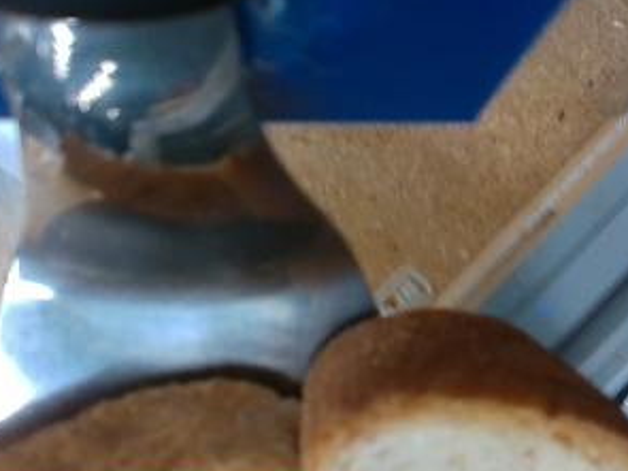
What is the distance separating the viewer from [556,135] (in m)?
0.239

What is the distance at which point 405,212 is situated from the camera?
240 millimetres

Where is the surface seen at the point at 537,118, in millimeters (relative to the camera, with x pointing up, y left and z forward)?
(43, -81, 237)

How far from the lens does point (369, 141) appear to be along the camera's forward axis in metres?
0.233

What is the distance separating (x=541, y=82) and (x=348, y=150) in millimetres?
74

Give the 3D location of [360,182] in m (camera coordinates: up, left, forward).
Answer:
(0.019, -0.017, 0.236)

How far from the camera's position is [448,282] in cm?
24.7

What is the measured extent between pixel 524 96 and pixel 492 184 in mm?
33

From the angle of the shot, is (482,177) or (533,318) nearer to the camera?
(533,318)

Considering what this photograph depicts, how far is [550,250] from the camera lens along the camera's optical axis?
17.8cm

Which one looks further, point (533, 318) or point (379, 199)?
point (379, 199)

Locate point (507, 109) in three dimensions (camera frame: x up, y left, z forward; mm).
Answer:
(45, -70, 236)

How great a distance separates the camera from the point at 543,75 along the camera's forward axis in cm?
23.4

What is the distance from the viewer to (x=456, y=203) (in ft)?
0.790

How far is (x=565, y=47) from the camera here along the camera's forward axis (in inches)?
9.17

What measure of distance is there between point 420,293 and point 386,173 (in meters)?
0.048

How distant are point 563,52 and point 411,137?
0.062m

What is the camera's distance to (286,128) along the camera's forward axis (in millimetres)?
230

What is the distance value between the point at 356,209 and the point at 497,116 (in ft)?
0.200

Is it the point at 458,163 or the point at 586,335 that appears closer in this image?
the point at 586,335

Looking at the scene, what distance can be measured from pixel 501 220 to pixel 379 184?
4.8 cm
